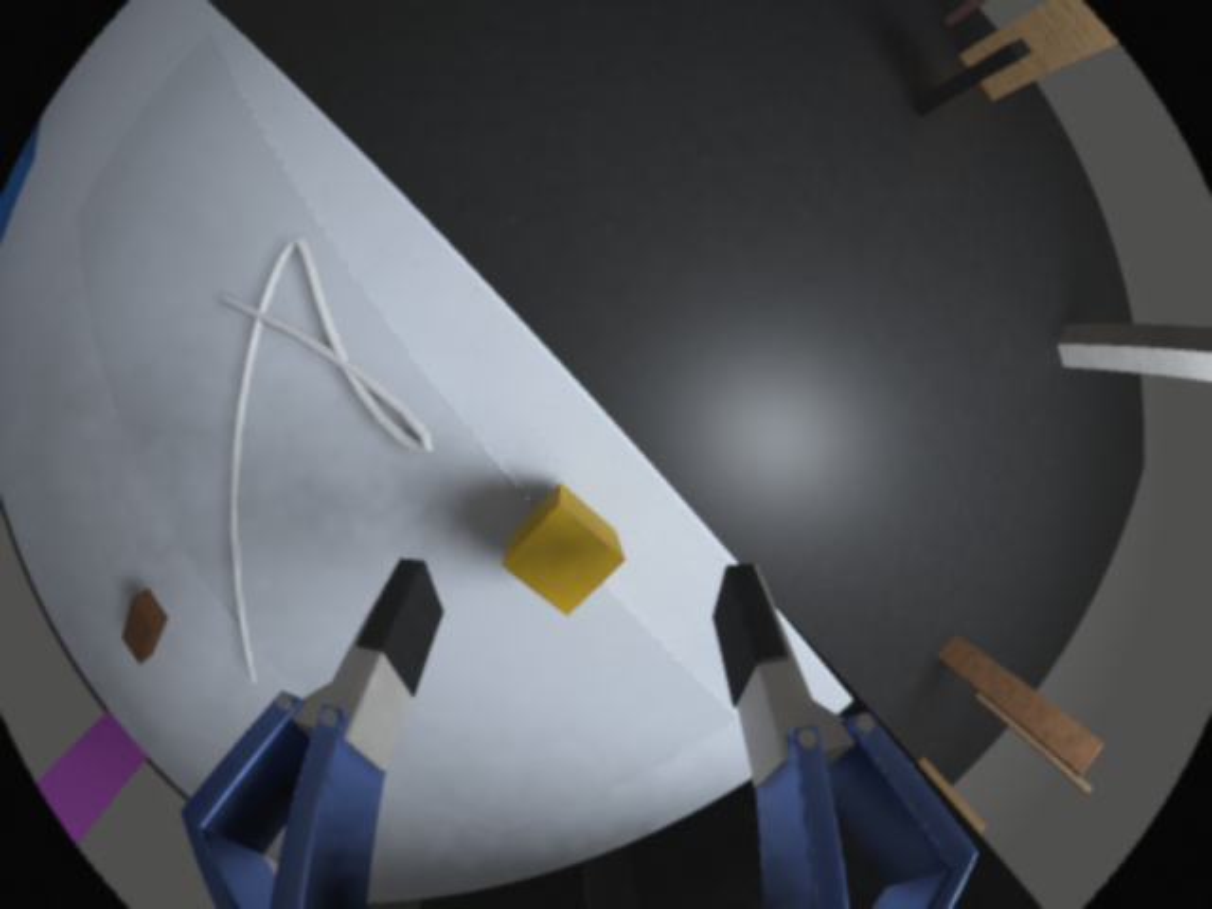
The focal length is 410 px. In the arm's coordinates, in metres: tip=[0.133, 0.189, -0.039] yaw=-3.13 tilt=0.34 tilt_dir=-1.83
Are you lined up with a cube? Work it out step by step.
Cube: pixel (563, 550)
Going straight down, the gripper lands at: (571, 562)
Offset right in the image ~ -0.003 m
Offset up in the image ~ 0.005 m
Image right, in the arm's axes = (cos(yaw), sin(yaw)) = (cos(-3.13), sin(-3.13)) = (-1.000, -0.012)
Image up, in the arm's axes = (-sin(yaw), cos(yaw)) = (0.012, -1.000)
Move = offset right * image right + offset up * image up = -0.003 * (-1.000, -0.012) + 0.005 * (0.012, -1.000) = (0.003, -0.005) m
Goal = tip + move = (0.133, 0.189) + (0.003, -0.005) = (0.136, 0.184) m
Distance to move = sqrt(0.003**2 + (-0.005)**2) = 0.006 m
Lined up (within 0.02 m)? 0.006 < 0.02, so yes
